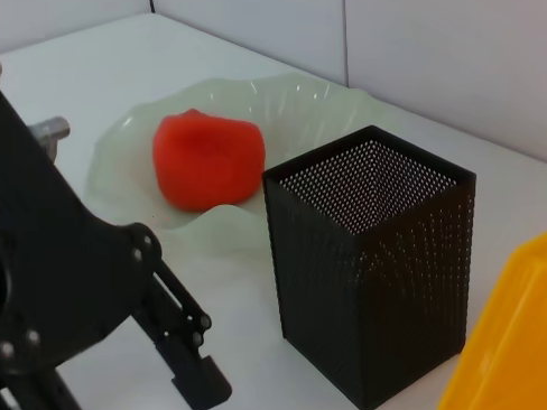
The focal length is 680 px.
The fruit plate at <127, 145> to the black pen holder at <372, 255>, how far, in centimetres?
Close to 28.0 centimetres.

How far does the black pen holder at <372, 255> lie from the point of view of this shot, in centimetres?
It's 28.8 centimetres away.

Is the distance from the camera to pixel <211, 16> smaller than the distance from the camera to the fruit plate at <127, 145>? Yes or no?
no

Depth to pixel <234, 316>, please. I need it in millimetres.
I'd estimate 406 millimetres.

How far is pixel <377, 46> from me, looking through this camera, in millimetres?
It's about 619 millimetres away.

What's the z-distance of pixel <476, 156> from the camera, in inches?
I'd say 21.1 inches.

